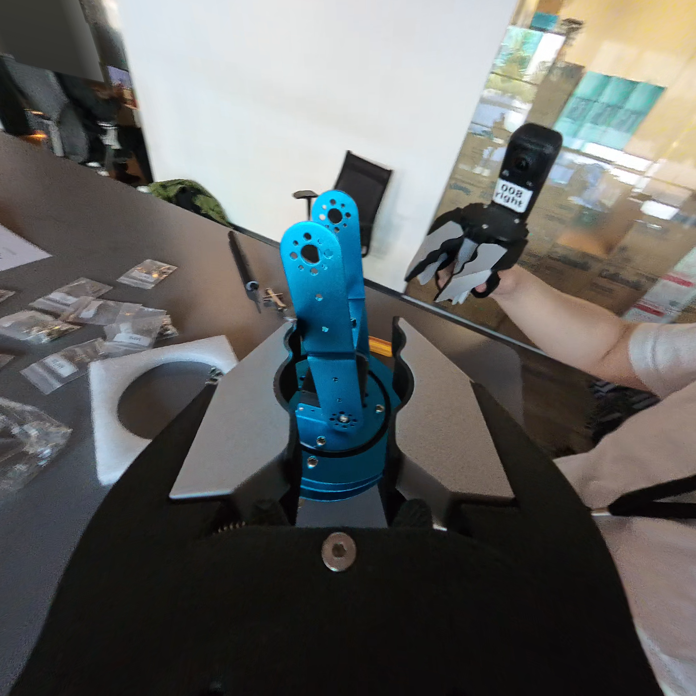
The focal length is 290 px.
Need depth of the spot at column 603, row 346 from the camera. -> The photo places the spot at column 603, row 346 at a depth of 39.0 centimetres.
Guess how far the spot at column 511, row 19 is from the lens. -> The spot at column 511, row 19 appears at a camera distance of 154.5 centimetres.
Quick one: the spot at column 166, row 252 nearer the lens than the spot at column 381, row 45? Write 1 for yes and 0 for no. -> 1
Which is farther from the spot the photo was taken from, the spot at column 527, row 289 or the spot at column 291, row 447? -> Of the spot at column 527, row 289 and the spot at column 291, row 447, the more distant from the viewpoint is the spot at column 527, row 289.
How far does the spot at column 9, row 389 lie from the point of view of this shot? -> The spot at column 9, row 389 sits 24.0 centimetres from the camera.
